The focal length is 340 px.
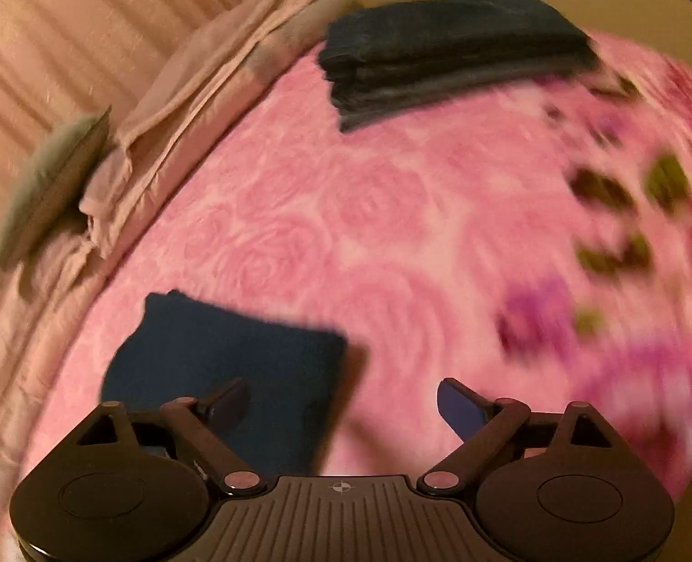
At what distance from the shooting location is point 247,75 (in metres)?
0.545

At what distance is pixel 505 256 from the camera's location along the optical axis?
170 millimetres

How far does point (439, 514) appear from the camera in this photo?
4.5 cm

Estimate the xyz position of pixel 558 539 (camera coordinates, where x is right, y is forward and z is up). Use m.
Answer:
(0.034, 0.034, -0.040)

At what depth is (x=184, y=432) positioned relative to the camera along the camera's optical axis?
7.0 centimetres

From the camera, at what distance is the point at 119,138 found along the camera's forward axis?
0.459 m

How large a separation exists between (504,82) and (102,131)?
0.662 meters

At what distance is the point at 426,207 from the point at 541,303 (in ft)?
0.321

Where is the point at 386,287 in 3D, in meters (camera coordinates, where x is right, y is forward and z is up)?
(0.024, 0.202, -0.004)

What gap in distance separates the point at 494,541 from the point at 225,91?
68.1cm

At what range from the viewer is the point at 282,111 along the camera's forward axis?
416 mm

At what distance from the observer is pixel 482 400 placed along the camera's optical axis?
0.306ft

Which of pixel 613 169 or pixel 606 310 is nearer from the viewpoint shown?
pixel 606 310

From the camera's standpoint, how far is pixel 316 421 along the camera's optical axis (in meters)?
0.182

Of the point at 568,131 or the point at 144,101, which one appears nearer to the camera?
the point at 568,131

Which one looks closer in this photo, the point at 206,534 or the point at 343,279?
the point at 206,534

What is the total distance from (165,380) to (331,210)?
8.14 inches
